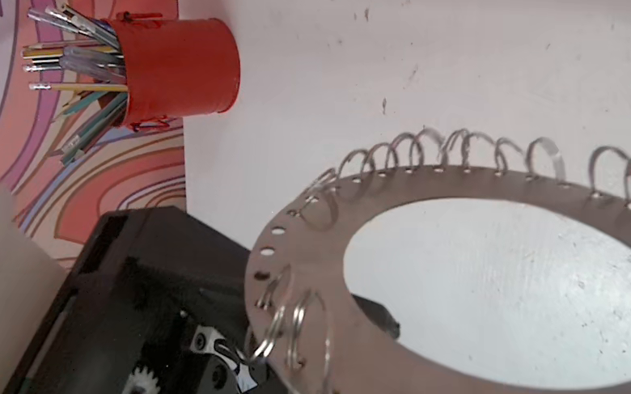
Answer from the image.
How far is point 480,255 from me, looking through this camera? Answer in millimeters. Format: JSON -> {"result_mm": 361}
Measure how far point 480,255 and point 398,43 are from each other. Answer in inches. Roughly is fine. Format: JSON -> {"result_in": 6}
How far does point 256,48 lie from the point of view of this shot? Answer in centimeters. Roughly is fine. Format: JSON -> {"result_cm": 51}
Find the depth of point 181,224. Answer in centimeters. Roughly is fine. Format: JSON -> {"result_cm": 18}
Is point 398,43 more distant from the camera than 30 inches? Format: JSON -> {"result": false}
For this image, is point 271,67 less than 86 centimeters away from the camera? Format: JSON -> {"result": true}
